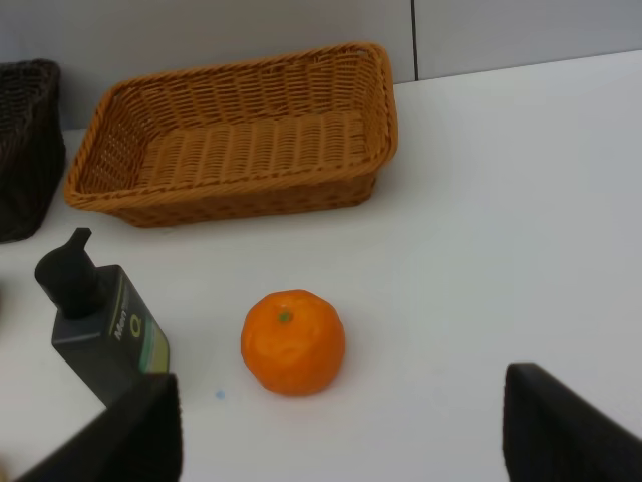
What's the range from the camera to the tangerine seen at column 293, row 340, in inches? about 15.4 in
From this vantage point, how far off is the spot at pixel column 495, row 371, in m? about 0.415 m
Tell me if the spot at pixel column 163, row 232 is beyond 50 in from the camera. no
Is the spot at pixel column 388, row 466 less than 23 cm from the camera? no
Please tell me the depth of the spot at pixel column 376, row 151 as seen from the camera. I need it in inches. about 19.7 in
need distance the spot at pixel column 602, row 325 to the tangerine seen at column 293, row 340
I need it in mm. about 217 mm
